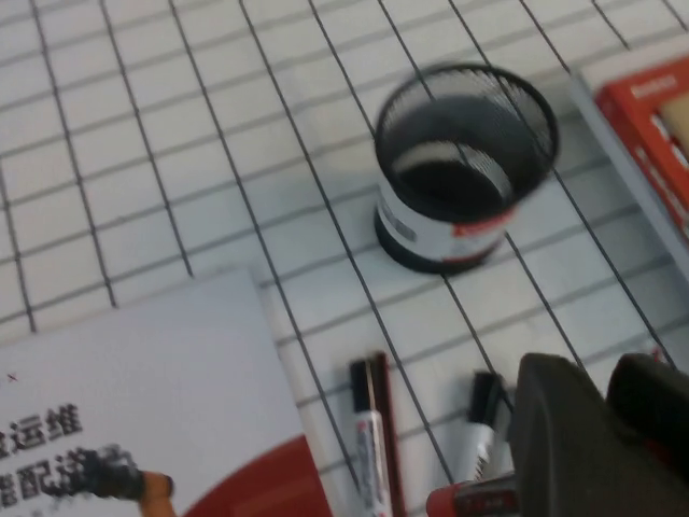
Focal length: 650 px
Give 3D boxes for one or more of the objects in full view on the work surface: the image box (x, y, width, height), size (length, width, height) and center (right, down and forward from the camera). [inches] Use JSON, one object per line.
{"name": "black mesh pen holder", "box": [375, 64, 184, 210], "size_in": [3.4, 3.3, 3.8], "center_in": [2.4, -1.7, 14.6]}

